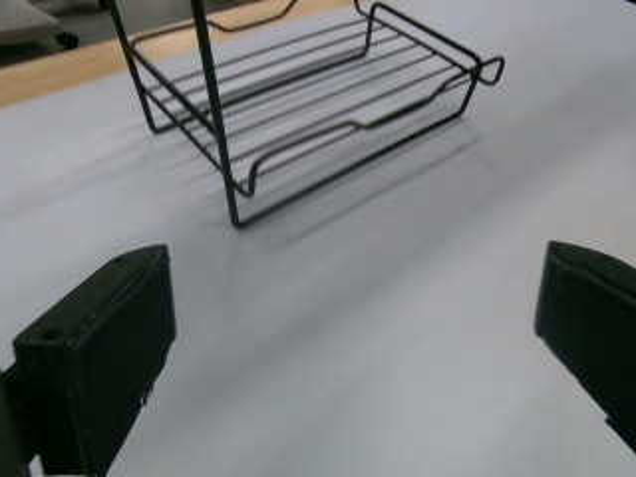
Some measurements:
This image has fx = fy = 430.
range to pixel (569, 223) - 25.7 cm
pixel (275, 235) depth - 23.5 cm
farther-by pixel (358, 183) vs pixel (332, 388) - 8.3 cm
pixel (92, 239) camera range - 22.5 cm
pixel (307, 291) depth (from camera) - 21.4 cm
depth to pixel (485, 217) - 25.5 cm
